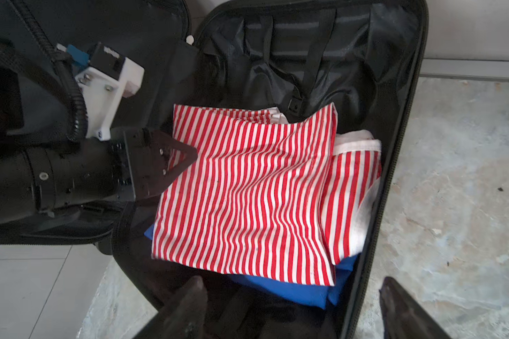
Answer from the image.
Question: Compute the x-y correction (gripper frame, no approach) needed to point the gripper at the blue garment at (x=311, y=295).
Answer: Right by 0.026 m, down by 0.125 m.

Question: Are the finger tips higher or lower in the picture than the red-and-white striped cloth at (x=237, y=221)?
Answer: Lower.

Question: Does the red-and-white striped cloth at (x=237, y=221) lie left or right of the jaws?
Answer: Left.

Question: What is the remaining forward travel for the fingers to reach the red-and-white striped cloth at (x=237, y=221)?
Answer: 0.157 m.

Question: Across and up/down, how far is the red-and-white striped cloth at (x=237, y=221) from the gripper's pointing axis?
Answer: Left by 0.056 m, down by 0.104 m.

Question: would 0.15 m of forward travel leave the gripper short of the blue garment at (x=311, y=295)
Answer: No.

